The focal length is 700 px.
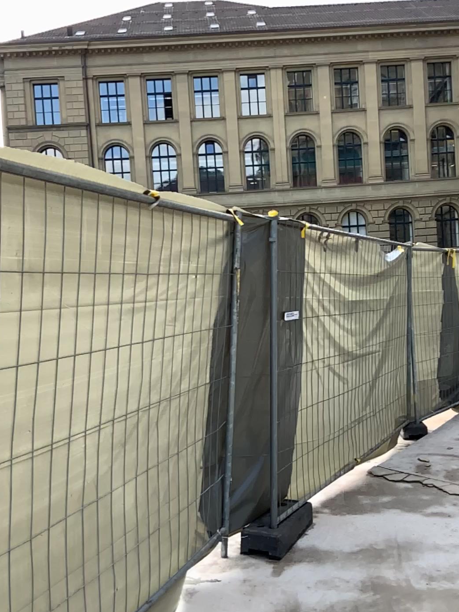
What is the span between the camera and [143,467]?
3111 millimetres

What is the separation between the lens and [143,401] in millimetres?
3088

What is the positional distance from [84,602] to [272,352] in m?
1.99

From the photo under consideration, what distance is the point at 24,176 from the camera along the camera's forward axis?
86.4 inches

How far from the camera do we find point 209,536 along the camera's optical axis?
13.0 feet

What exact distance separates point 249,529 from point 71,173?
2617mm

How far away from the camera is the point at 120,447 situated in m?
2.90

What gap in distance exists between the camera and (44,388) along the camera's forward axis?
2.36 m

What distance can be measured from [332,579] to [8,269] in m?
2.51

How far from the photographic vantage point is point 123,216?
278 centimetres

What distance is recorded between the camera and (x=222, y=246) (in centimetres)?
383

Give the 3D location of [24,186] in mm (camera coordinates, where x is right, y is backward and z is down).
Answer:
(-637, -2196, -371)

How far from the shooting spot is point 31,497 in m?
2.33

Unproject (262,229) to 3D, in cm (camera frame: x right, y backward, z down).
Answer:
(19, -408, -44)

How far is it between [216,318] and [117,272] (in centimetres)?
119

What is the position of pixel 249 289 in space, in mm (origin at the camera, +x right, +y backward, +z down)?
(115, -4065, -98)
